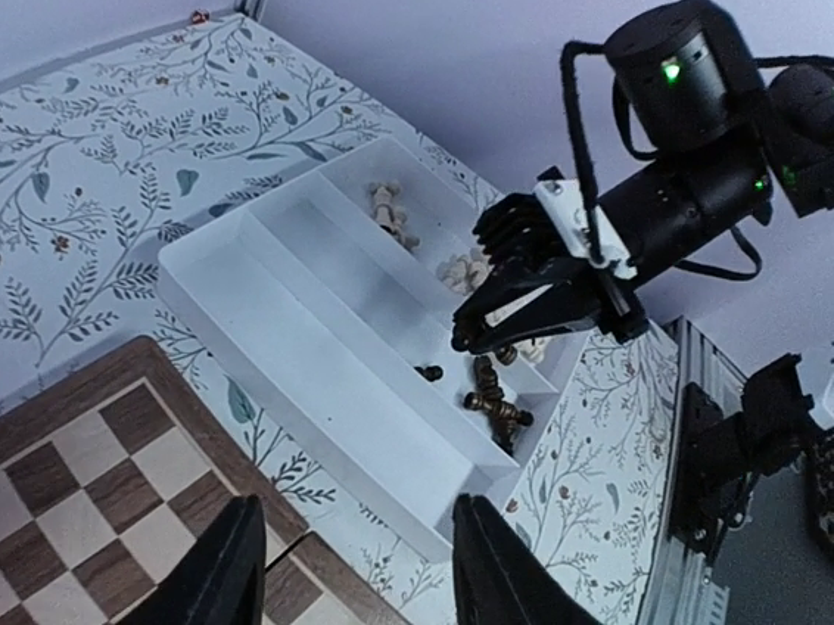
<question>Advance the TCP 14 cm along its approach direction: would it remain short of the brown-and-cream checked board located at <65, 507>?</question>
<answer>no</answer>
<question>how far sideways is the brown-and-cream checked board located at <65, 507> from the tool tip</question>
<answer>14.2 cm to the left</answer>
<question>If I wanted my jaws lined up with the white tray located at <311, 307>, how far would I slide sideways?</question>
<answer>3.4 cm to the left</answer>
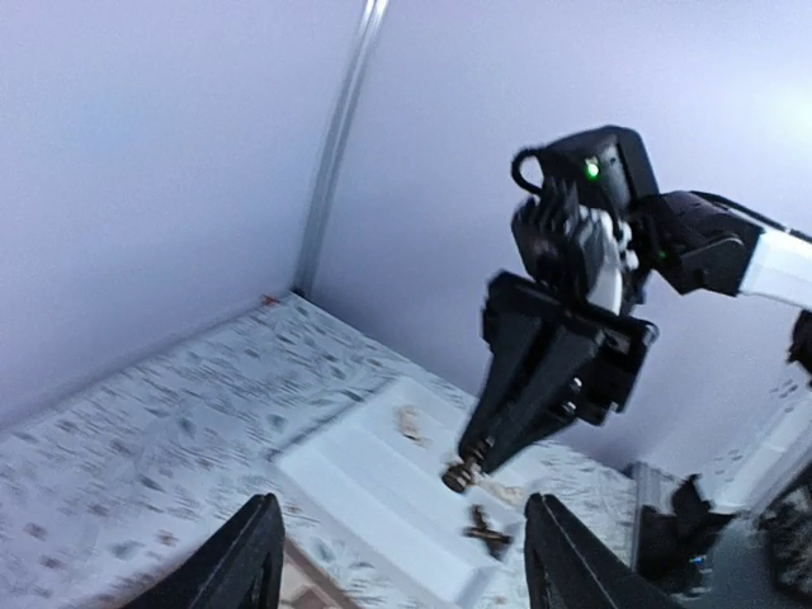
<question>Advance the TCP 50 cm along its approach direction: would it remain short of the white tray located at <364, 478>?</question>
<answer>no</answer>
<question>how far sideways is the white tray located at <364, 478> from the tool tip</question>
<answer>4.7 cm to the left</answer>
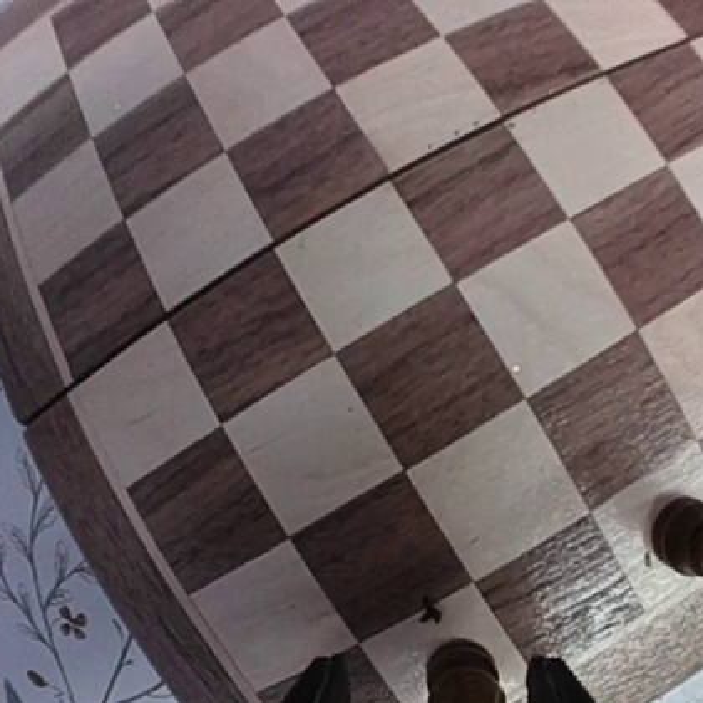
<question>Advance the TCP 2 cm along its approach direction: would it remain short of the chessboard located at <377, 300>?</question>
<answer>yes</answer>
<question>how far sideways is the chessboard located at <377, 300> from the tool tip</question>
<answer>1.4 cm to the left</answer>
